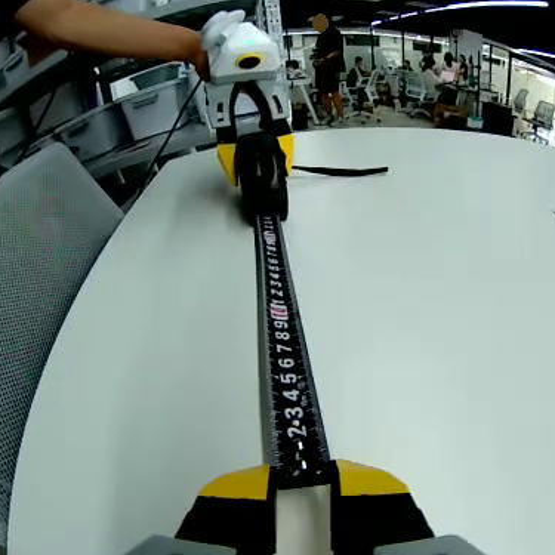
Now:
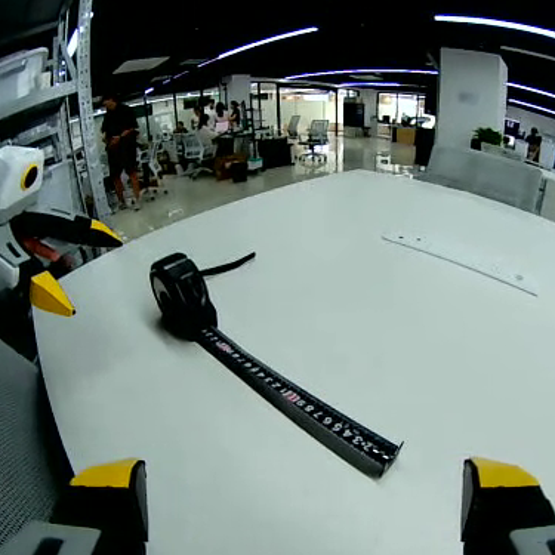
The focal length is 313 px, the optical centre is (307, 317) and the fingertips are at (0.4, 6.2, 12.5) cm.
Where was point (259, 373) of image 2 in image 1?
[275, 273]
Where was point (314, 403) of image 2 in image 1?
[294, 333]
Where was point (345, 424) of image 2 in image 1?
[302, 381]
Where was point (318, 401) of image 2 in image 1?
[300, 335]
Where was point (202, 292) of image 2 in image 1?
[273, 172]
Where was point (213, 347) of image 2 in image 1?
[260, 233]
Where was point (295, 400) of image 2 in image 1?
[278, 318]
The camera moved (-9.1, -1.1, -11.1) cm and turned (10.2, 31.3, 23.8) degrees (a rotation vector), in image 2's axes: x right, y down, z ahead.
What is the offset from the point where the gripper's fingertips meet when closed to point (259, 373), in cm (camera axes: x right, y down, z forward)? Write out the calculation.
Match in image 1: (275, 273)
Lens distortion: small
With the camera's turn undone = (275, 273) rotated by (-10.2, -31.3, -23.8) degrees = (68, 388)
Parallax in x = 68 - 259 = -191 px
Pixels from centre = 68 - 307 = -239 px
Depth = (focal length · move right - pixels from centre · move ahead) / parallax = (313 · (-9.1) - (-239) · (-11.1)) / (-191) = (-2848.3 - 2652.9) / (-191) = -5501.2 / (-191) = 28.8 cm
Right of the camera ≈ -4.5 cm
Down from the camera ≈ 5.3 cm
Offset = (right, down, depth) - fingertips = (-4.5, 5.3, 28.8) - (0.4, 6.2, 12.5) = (-4.9, -0.9, 16.3) cm
Would the fingertips close on that exact spot? no
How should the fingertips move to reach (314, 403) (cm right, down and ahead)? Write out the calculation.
Match in image 1: (294, 333)
Lens distortion: small
With the camera's turn undone = (294, 333) rotated by (-10.2, -31.3, -23.8) degrees = (124, 444)
Parallax in x = 124 - 314 = -190 px
Pixels from centre = 124 - 307 = -183 px
Depth = (focal length · move right - pixels from centre · move ahead) / parallax = (313 · (-9.1) - (-183) · (-11.1)) / (-190) = (-2848.3 - 2031.3) / (-190) = -4879.6 / (-190) = 25.7 cm
Right of the camera = (x - centre x) · depth / focal length = (314 - 307) · 25.7 / 313 = 0.6 cm
Down from the camera = (y - centre y) · depth / focal length = (403 - 317) · 25.7 / 313 = 7.1 cm
Offset = (right, down, depth) - fingertips = (0.6, 7.1, 25.7) - (0.4, 6.2, 12.5) = (0.2, 0.9, 13.2) cm
Would the fingertips close on that exact spot? no
